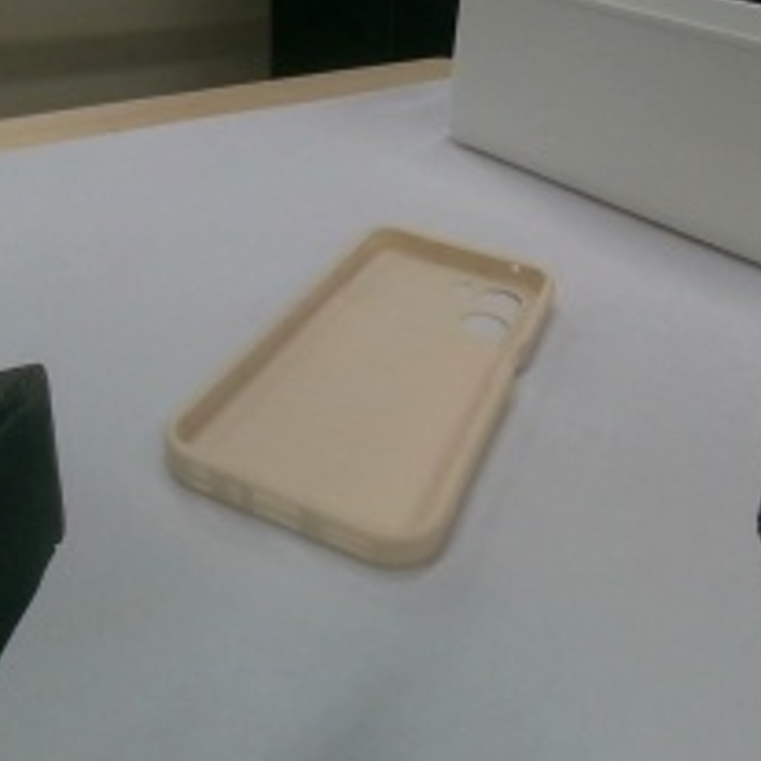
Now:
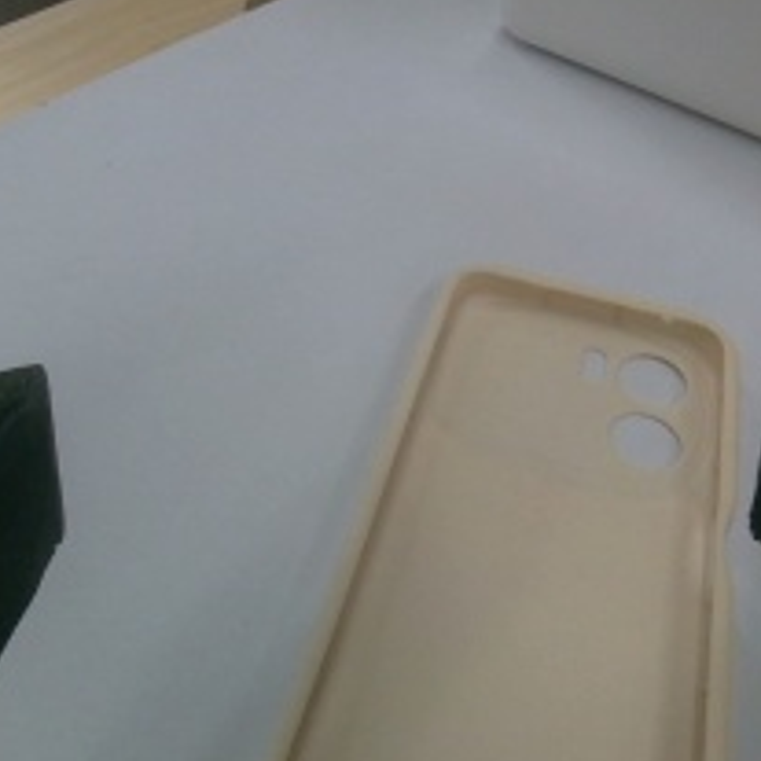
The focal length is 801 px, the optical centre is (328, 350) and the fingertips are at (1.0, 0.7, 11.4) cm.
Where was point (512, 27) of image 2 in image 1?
[455, 134]
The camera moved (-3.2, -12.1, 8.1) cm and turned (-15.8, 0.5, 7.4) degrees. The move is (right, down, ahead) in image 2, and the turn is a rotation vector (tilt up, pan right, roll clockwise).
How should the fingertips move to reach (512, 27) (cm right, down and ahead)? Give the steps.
In image 1: (455, 134)
Lens distortion: small
Without the rotation = (455, 134) rotated by (15.8, -0.5, -7.4) degrees = (416, -145)
Disparity in y = -145 − 27 = -172 px
Pixels from centre = -145 − 350 = -495 px
Depth = (focal length × move down − pixels from centre × move ahead) ÷ disparity = (801 × (-12.1) − (-495) × 8.1) ÷ (-172) = (-9692.1 − (-4009.5)) ÷ (-172) = -5682.6 ÷ (-172) = 33.0 cm
Right of the camera = (x − centre x) × depth ÷ focal length = (512 − 328) × 33.0 ÷ 801 = 7.6 cm
Down from the camera = (y − centre y) × depth ÷ focal length = (27 − 350) × 33.0 ÷ 801 = -13.3 cm
From the fingertips = (right, down, depth) − fingertips = (7.6, -13.3, 33.0) − (1.0, 0.7, 11.4) = (6.6, -14.0, 21.6) cm
If I closed now, would that point be between the fingertips? no
